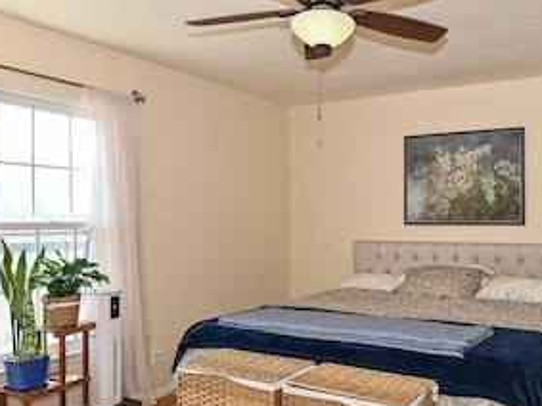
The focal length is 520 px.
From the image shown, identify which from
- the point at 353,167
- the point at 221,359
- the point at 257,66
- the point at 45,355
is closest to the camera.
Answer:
the point at 221,359

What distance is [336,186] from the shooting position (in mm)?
5366

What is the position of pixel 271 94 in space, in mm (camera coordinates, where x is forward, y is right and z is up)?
(5130, 48, 1031)

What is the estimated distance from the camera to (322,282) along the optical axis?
545 cm

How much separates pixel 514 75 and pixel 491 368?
9.27ft

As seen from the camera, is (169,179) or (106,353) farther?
(169,179)

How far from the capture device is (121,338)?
3752 mm

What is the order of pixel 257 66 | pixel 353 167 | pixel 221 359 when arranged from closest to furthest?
pixel 221 359
pixel 257 66
pixel 353 167

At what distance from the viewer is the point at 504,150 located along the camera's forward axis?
4.24m

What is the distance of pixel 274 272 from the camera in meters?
5.41

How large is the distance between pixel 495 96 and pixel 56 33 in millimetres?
3353

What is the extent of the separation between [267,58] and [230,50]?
28 centimetres

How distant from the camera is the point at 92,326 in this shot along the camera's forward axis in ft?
11.5

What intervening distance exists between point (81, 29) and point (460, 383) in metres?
3.09

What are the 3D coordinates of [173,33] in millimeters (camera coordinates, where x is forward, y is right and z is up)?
(3551, -577, 1074)

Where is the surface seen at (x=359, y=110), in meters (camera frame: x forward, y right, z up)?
(5.21, 0.92, 0.93)

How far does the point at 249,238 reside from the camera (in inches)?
202

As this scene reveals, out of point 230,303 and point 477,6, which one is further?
point 230,303

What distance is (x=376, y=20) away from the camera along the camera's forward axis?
2349mm

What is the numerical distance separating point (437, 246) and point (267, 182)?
1.82 metres

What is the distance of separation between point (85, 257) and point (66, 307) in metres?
0.55

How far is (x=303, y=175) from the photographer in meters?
5.61

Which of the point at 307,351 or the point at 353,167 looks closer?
the point at 307,351
